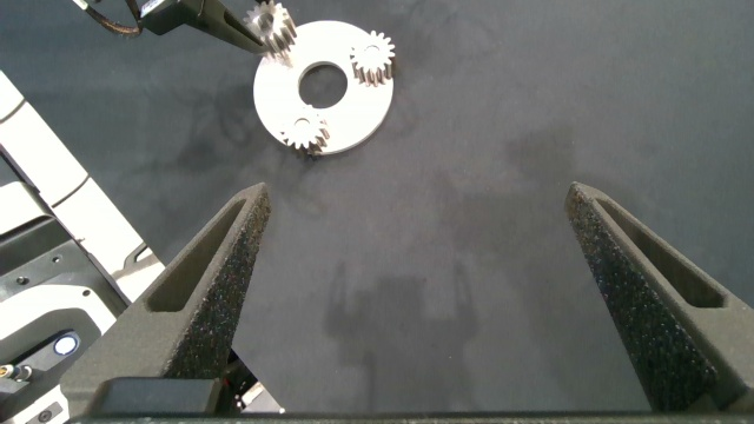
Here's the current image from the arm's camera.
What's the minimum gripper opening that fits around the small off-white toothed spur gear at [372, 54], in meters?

0.038 m.

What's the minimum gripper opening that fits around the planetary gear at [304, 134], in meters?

0.036 m.

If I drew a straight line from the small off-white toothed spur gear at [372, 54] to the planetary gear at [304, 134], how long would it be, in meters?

0.100 m.

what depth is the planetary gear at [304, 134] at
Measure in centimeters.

33.8 cm.

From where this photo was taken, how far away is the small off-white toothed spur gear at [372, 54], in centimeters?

35.6 cm.

